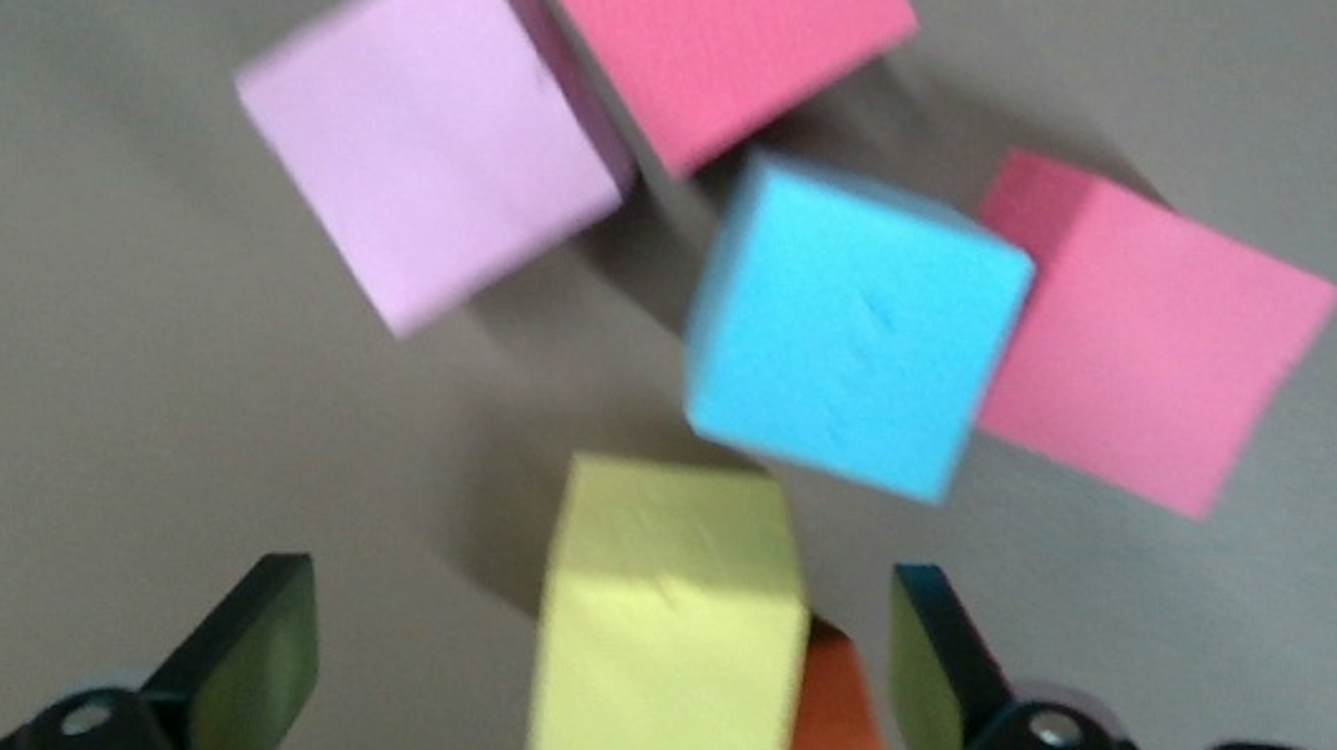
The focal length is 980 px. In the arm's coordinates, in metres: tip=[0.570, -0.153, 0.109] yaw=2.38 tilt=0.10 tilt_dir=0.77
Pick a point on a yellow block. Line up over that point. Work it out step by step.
Yellow block: at (671, 663)
Where the gripper would land: (630, 387)
Gap right in the image ≈ 0.011 m
Gap up in the image ≈ -0.046 m
Image right, in the arm's axes = (cos(yaw), sin(yaw)) = (cos(2.38), sin(2.38)) = (-0.724, 0.690)
Image up, in the arm's axes = (-sin(yaw), cos(yaw)) = (-0.690, -0.724)
Move = gap right · image right + gap up · image up = 0.011 · (-0.724, 0.690) + (-0.046) · (-0.690, -0.724) = (0.024, 0.041) m
Goal = tip + move = (0.570, -0.153) + (0.024, 0.041) = (0.594, -0.112) m
Length of the move = √(0.024² + 0.041²) = 0.048 m
Lined up before the move (within 0.02 m)? 0.048 ≥ 0.02, so no
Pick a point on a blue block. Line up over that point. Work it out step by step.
Blue block: at (859, 330)
Where the gripper would land: (630, 387)
Gap right in the image ≈ 0.052 m
Gap up in the image ≈ 0.033 m
Image right, in the arm's axes = (cos(yaw), sin(yaw)) = (cos(2.38), sin(2.38)) = (-0.724, 0.690)
Image up, in the arm's axes = (-sin(yaw), cos(yaw)) = (-0.690, -0.724)
Move = gap right · image right + gap up · image up = 0.052 · (-0.724, 0.690) + 0.033 · (-0.690, -0.724) = (-0.060, 0.012) m
Goal = tip + move = (0.570, -0.153) + (-0.060, 0.012) = (0.510, -0.141) m
Length of the move = √((-0.060)² + 0.012²) = 0.061 m
Lined up before the move (within 0.02 m)? 0.061 ≥ 0.02, so no
